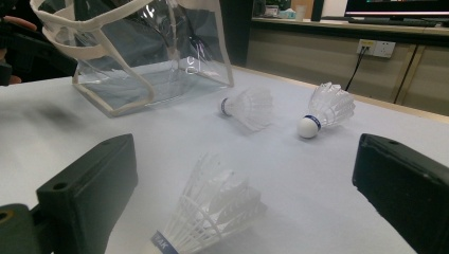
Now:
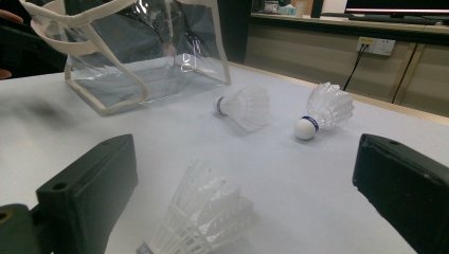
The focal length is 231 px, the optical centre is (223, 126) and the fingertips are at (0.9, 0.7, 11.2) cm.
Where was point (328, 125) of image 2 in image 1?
[330, 124]
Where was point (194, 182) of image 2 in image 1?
[204, 175]
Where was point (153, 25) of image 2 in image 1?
[159, 30]
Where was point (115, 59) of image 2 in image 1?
[124, 62]
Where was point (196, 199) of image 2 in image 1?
[206, 190]
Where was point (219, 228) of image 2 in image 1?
[229, 216]
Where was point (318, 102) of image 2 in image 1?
[319, 101]
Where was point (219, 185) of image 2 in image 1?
[228, 177]
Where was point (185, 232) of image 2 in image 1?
[197, 221]
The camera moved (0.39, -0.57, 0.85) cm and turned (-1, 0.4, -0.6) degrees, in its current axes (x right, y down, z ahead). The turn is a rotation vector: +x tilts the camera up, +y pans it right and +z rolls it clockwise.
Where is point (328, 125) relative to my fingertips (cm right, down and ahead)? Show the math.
Match in image 1: (330, 124)
Lens distortion: small
Without the rotation = (330, 124) rotated by (1, -0.4, 0.6) degrees = (328, 121)
Shift in y = 121 − 125 = -4 px, too small to triangulate
Estimated depth ≈ 29.4 cm
Right of the camera = (x − centre x) × depth / focal length = (328 − 223) × 29.4 / 231 = 13.4 cm
Down from the camera = (y − centre y) × depth / focal length = (125 − 126) × 29.4 / 231 = -0.1 cm
Offset = (right, down, depth) − fingertips = (13.4, -0.1, 29.4) − (0.9, 0.7, 11.2) = (12.5, -0.8, 18.2) cm
Would the fingertips close on that exact spot? no
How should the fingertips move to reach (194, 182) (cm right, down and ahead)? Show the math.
Match in image 1: (204, 175)
Lens distortion: small, but the shift is too small to rely on once the turn is undone
Estimated depth ≈ 14.3 cm
Right of the camera = (x − centre x) × depth / focal length = (194 − 223) × 14.3 / 231 = -1.8 cm
Down from the camera = (y − centre y) × depth / focal length = (182 − 126) × 14.3 / 231 = 3.5 cm
Offset = (right, down, depth) − fingertips = (-1.8, 3.5, 14.3) − (0.9, 0.7, 11.2) = (-2.7, 2.8, 3.1) cm
Would the fingertips close on that exact spot? no
